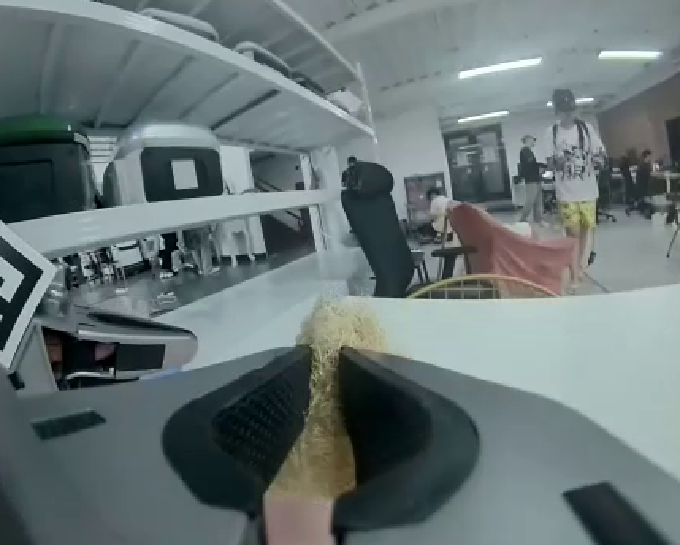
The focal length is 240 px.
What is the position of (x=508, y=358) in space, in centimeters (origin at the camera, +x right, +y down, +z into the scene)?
(20.3, 11.1, 26.1)

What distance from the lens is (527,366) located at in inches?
9.39

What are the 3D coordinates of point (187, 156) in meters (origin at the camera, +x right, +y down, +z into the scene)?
(-0.409, -0.300, 0.520)

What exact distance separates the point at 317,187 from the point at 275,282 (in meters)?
0.98

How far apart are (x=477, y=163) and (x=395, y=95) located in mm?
2311

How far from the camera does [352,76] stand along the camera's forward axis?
51.43 inches

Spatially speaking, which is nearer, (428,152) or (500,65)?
(500,65)

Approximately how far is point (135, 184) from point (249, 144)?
983 millimetres

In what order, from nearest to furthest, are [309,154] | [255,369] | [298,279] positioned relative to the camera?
[255,369] → [298,279] → [309,154]

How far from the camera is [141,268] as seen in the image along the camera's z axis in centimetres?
400.7

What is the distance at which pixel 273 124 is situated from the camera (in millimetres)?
1008

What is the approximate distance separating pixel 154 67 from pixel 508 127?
5936 millimetres

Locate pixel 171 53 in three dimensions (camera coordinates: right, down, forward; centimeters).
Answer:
(-42.3, -53.2, 36.2)

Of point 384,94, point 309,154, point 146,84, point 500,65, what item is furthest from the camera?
point 384,94

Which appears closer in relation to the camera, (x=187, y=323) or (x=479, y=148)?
(x=187, y=323)

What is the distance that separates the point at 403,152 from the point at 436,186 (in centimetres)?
99.1

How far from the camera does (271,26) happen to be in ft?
2.31

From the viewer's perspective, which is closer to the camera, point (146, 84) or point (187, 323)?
point (146, 84)

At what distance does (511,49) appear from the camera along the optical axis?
2144mm

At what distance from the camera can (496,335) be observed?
0.31 m

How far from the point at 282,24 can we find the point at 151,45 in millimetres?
738

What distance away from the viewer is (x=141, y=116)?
0.60 meters

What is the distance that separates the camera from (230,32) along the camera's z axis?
2.228ft
